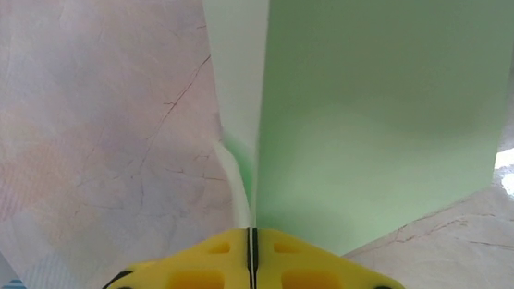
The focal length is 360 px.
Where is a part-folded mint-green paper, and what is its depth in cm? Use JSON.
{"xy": [382, 56], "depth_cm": 10.7}
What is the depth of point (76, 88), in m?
0.215
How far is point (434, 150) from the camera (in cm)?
11.1
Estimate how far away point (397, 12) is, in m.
0.100
